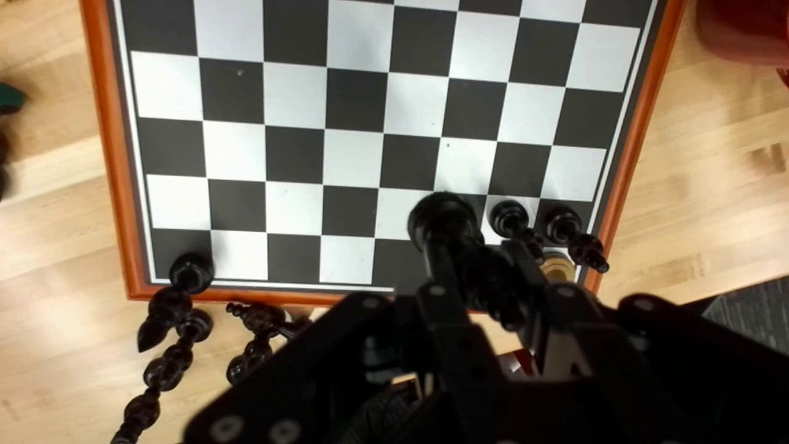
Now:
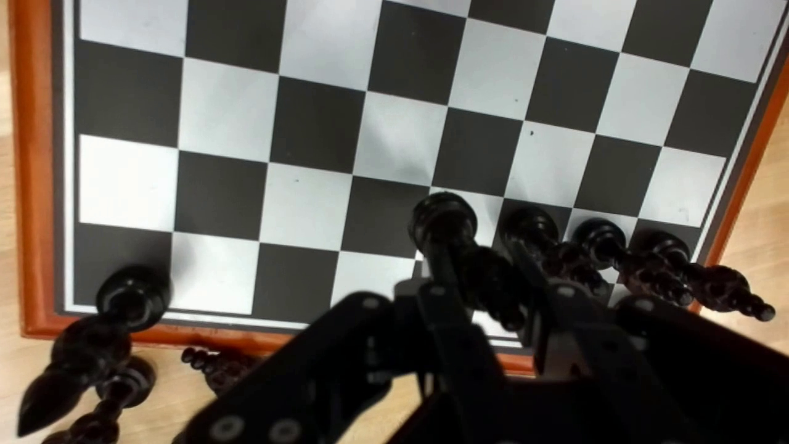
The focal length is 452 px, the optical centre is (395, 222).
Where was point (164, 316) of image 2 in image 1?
[212, 283]
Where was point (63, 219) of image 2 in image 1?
[143, 226]
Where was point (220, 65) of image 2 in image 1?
[227, 122]
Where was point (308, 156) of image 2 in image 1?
[291, 175]
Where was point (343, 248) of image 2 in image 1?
[323, 233]
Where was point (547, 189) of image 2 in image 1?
[466, 183]
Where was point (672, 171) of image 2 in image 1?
[563, 162]
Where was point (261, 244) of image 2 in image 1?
[268, 234]
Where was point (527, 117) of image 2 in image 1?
[443, 134]
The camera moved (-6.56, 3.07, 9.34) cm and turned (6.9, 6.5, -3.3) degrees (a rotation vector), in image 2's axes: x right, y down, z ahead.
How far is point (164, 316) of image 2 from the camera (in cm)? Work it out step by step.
Same point in image 1: (212, 283)
Lens distortion: small
With the camera's turn undone = (212, 283) rotated by (-6.9, -6.5, 3.3) degrees = (139, 332)
Disparity in x = 139 − 164 = -25 px
Pixels from centre = 139 − 395 = -256 px
Depth = (focal length × move right − pixels from centre × move ahead) ÷ disparity = (452 × (-6.56) − (-256) × 9.34) ÷ (-25) = (-2965.12 − (-2391.04)) ÷ (-25) = -574.08 ÷ (-25) = 23.0 cm
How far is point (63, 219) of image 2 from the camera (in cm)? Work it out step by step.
Same point in image 1: (143, 226)
Lens distortion: small
With the camera's turn undone = (143, 226) rotated by (-6.9, -6.5, 3.3) degrees = (67, 266)
Disparity in y = 266 − 219 = 47 px
Pixels from centre = 266 − 222 = 44 px
Depth = (focal length × move down − pixels from centre × move ahead) ÷ disparity = (452 × 3.07 − 44 × 9.34) ÷ 47 = (1387.64 − 410.96) ÷ 47 = 976.68 ÷ 47 = 20.8 cm
